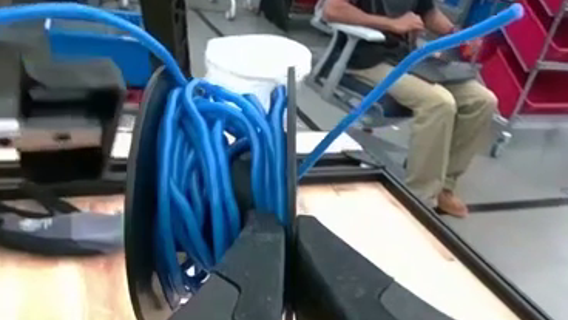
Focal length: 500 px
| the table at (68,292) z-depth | 52.1 cm |
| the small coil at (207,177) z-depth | 11.1 cm |
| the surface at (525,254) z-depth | 230.6 cm |
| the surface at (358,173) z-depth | 87.4 cm |
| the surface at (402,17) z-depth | 214.3 cm |
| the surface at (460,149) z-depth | 226.7 cm |
